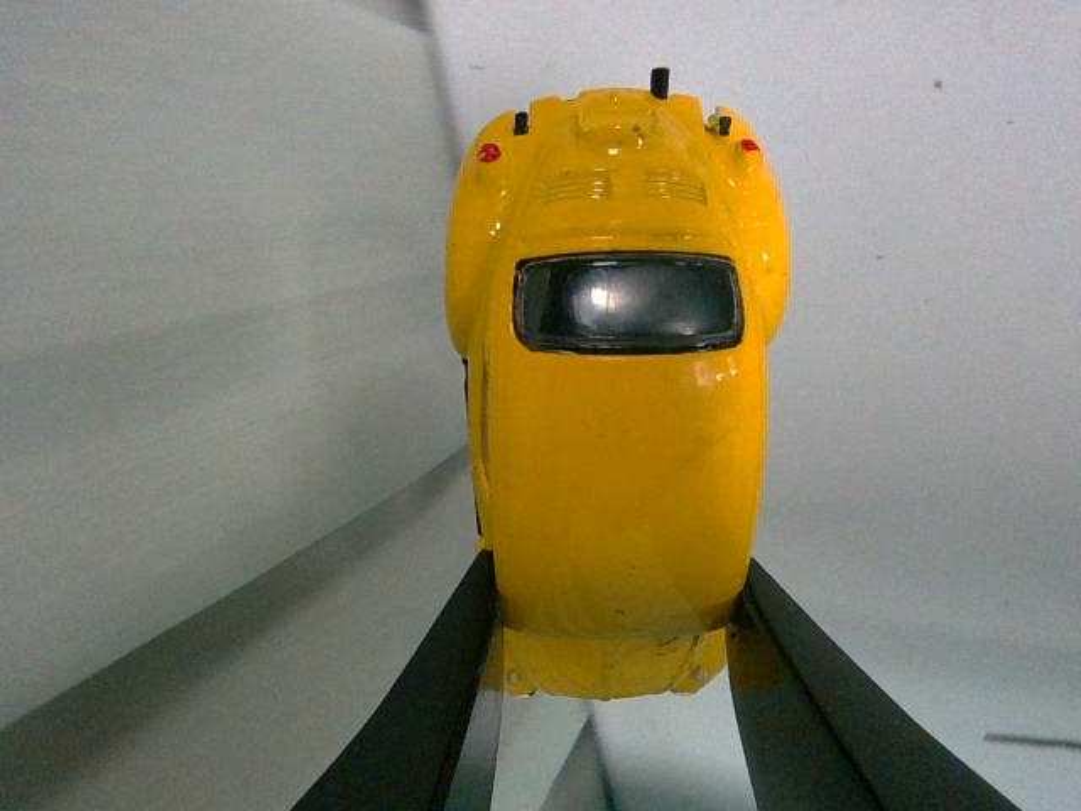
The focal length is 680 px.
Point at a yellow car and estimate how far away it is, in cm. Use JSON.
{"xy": [617, 245], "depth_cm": 7.8}
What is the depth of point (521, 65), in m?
0.20
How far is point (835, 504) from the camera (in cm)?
20.0
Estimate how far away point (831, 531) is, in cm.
20.3
